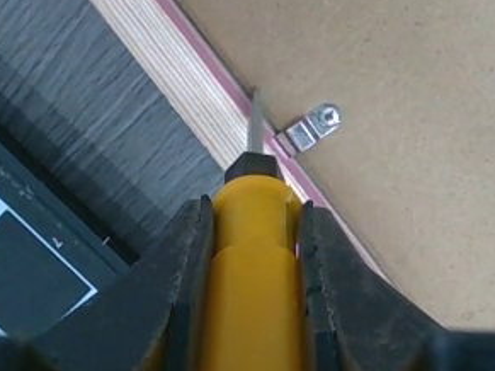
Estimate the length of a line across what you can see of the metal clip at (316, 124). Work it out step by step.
Real span ≈ 1.8 cm
Endpoints: (288, 144), (339, 110)
Apparent span = √((339 - 288)² + (144 - 110)²) = 61 px
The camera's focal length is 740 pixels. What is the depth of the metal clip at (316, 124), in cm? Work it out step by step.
Distance from the camera = focal length · real span / apparent span = 740 · 1.8 / 61 = 21.8 cm
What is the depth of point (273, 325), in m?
0.098
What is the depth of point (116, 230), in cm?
23.8
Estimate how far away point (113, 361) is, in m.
0.071
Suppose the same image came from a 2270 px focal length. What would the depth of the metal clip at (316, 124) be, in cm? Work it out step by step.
Distance from the camera = focal length · real span / apparent span = 2270 · 1.8 / 61 = 67.0 cm
